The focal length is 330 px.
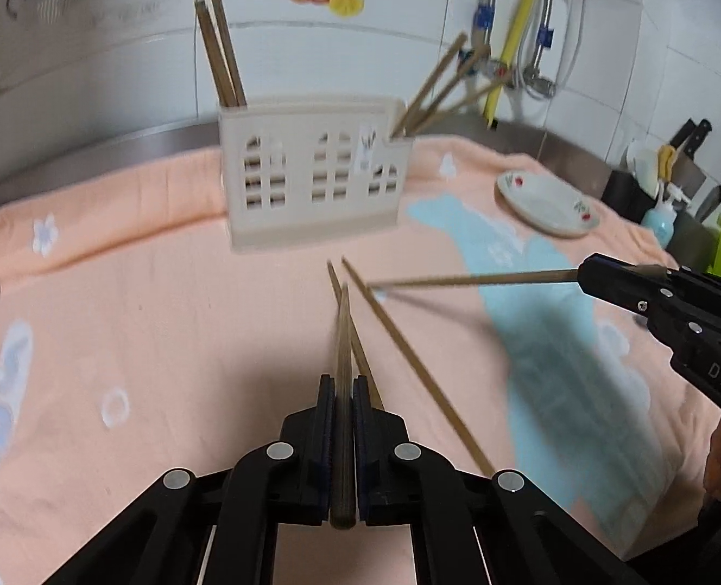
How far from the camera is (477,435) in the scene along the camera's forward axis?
0.20 meters

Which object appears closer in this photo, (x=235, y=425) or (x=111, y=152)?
(x=235, y=425)

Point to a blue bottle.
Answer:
(662, 217)

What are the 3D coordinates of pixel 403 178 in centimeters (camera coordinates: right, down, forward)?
(4.6, -12.2, 34.1)

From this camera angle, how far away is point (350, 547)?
0.14 meters

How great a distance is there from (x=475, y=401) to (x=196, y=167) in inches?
13.57

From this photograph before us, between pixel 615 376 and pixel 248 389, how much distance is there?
0.33 m

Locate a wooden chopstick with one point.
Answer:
(342, 330)

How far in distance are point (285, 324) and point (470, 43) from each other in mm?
482

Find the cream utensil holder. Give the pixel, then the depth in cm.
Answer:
[314,190], 29.9 cm

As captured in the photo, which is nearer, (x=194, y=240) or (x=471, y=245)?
(x=194, y=240)

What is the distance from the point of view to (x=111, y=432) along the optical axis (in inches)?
6.26

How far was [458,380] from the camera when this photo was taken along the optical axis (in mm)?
233

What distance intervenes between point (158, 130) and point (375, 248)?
10.55 inches

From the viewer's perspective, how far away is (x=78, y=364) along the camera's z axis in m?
0.19

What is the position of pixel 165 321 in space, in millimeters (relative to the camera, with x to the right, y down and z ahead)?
(-156, 23, 235)

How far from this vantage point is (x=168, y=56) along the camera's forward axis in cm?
24.3

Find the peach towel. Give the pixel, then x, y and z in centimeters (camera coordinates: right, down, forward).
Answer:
(151, 330), at (-16.4, 3.0, 22.6)

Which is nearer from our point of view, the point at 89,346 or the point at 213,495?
the point at 213,495

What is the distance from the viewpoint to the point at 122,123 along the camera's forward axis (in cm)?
26.3

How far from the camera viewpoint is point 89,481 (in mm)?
129
